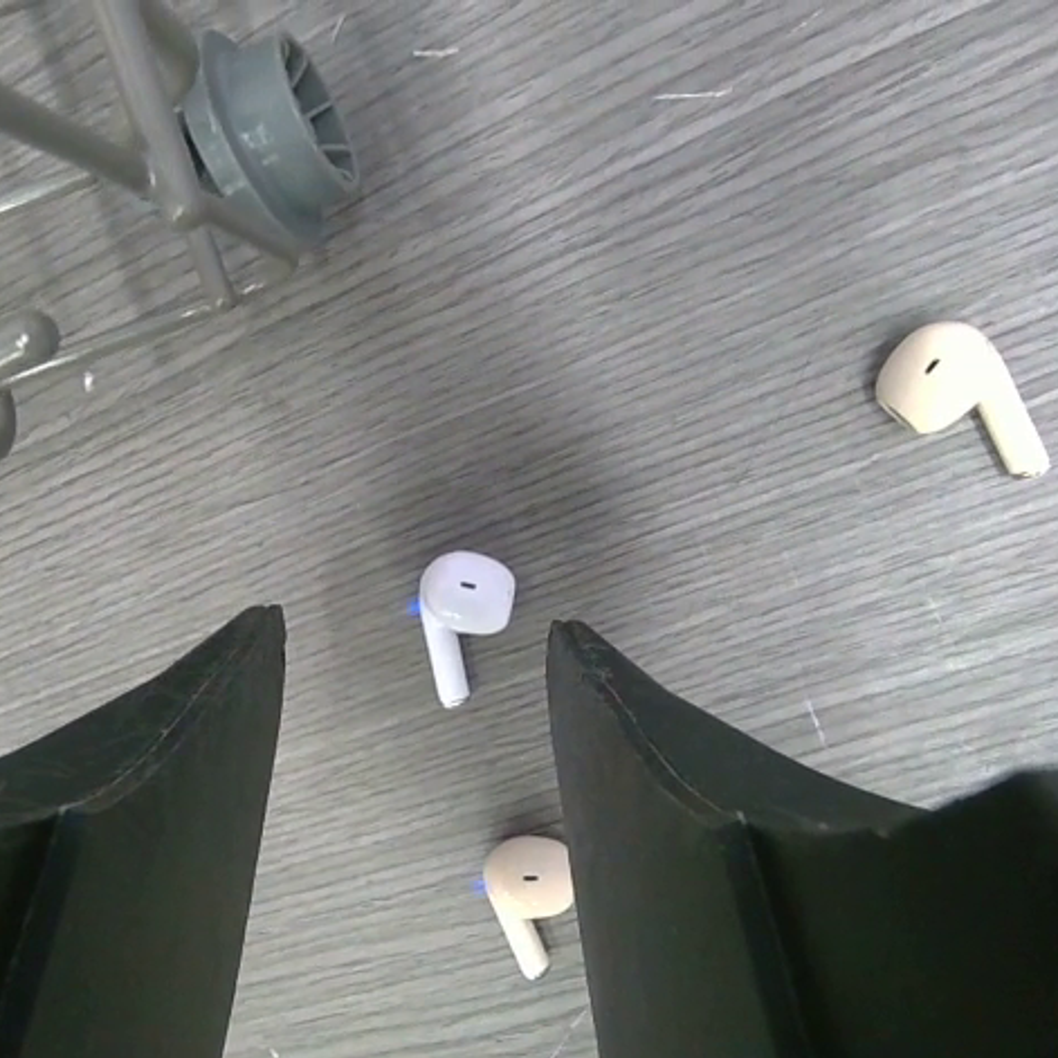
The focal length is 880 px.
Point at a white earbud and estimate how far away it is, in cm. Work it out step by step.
Location: (946, 371)
Edge pixels: (890, 355), (1029, 417)
Span in the image = √((1029 − 890)² + (417 − 355)²) = 152 px
Real span ≈ 2.5 cm
Distance = focal length × real span / span in the image = 880 × 2.5 / 152 = 14.5 cm
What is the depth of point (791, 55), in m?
0.147
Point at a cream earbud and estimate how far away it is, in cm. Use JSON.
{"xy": [526, 870], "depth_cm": 16.6}
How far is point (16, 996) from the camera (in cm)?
6.0
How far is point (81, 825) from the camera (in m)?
0.065
